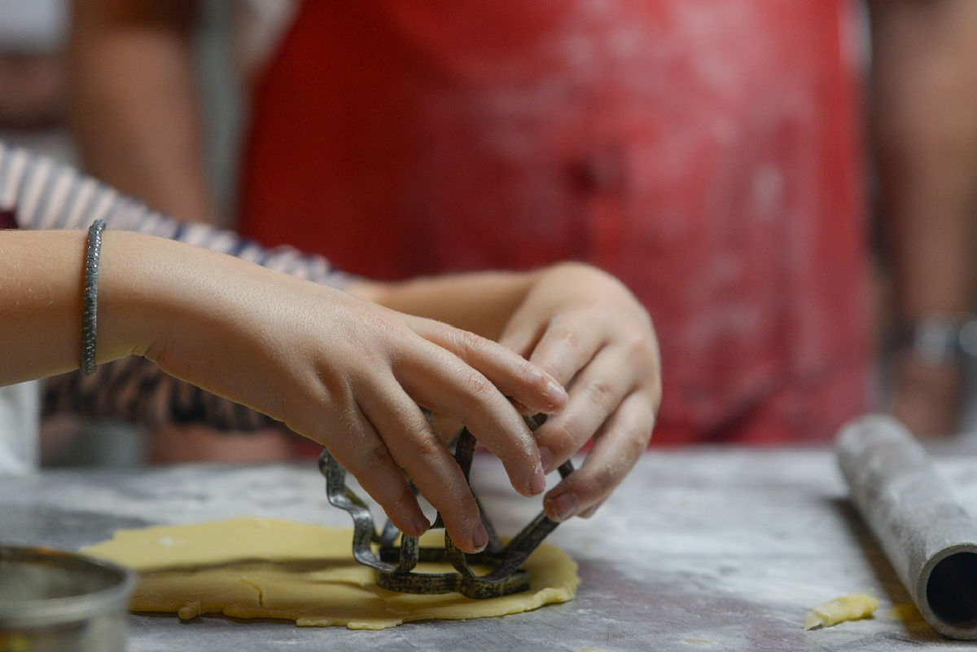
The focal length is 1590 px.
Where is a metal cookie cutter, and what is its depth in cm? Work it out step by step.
Position in the image: (412, 552)
Edges: (330, 501), (527, 557)
Apparent size = sqrt((527 - 330)^2 + (557 - 501)^2) = 205 px
True size: about 7.5 cm
Distance from the camera = focal length * true size / apparent size = 1590 * 7.5 / 205 = 58.2 cm
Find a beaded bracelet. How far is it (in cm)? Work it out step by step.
Position in the image: (91, 297)
Edges: (85, 373), (94, 221)
Apparent size = sqrt((94 - 85)^2 + (373 - 221)^2) = 152 px
True size: about 5.1 cm
Distance from the camera = focal length * true size / apparent size = 1590 * 5.1 / 152 = 53.3 cm
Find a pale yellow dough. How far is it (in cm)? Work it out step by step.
Position in the image: (298, 577)
Edges: (83, 553), (571, 596)
Apparent size = sqrt((571 - 83)^2 + (596 - 553)^2) = 490 px
True size: about 18.2 cm
Distance from the camera = focal length * true size / apparent size = 1590 * 18.2 / 490 = 59.1 cm
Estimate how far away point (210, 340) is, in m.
0.533
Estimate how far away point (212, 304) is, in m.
0.531
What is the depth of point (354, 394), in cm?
53.3
